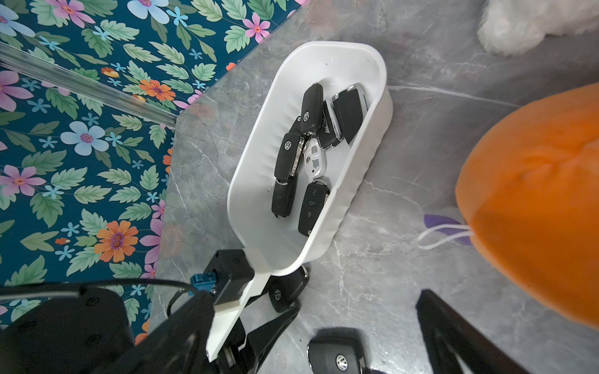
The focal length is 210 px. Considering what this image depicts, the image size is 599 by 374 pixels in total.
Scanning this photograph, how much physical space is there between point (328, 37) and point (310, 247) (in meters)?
0.30

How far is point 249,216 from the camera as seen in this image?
11.99 inches

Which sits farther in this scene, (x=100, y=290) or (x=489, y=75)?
(x=489, y=75)

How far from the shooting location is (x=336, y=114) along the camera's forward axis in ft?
0.91

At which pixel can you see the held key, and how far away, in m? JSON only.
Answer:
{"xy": [287, 291], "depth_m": 0.266}

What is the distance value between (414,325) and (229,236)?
1.026 ft

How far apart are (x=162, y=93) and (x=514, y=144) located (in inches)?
30.59

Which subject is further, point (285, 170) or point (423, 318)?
point (285, 170)

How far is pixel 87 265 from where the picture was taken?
53.9 cm

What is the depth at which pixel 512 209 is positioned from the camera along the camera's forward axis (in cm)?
10.3

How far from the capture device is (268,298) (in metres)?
0.30

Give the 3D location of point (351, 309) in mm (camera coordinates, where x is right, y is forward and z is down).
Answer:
(49, 230, 130)

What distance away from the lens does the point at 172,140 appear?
2.426 feet

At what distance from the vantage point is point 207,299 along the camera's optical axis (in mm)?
92

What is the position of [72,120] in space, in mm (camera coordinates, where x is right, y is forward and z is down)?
(-623, 554, -153)

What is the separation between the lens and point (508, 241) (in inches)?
4.20

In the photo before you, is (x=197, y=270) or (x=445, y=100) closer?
(x=445, y=100)

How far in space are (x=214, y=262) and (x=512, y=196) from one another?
0.648ft
